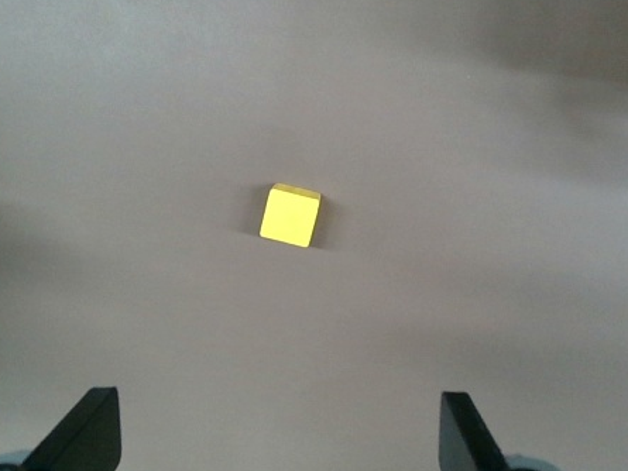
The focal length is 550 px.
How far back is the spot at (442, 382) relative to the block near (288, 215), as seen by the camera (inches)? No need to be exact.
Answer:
3 inches
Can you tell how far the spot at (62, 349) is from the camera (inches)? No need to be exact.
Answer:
25 inches
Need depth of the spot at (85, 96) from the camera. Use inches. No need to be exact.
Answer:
22 inches
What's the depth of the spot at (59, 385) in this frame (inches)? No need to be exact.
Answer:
25 inches
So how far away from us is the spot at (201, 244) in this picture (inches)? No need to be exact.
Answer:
24 inches
